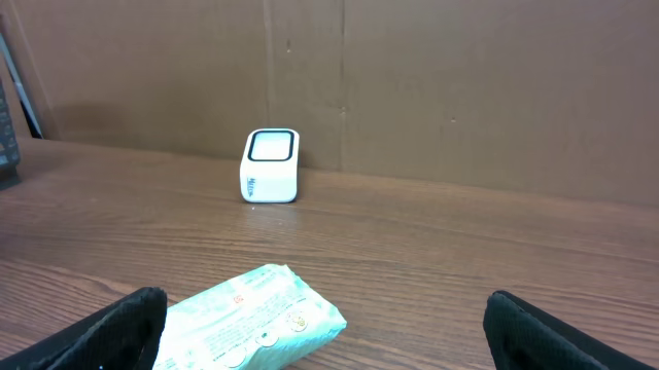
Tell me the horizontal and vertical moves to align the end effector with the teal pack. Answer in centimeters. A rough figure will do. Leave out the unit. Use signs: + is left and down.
[+4, +8]
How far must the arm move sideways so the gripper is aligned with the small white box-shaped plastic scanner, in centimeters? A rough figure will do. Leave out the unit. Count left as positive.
+9
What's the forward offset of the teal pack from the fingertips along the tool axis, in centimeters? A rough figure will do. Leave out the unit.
7
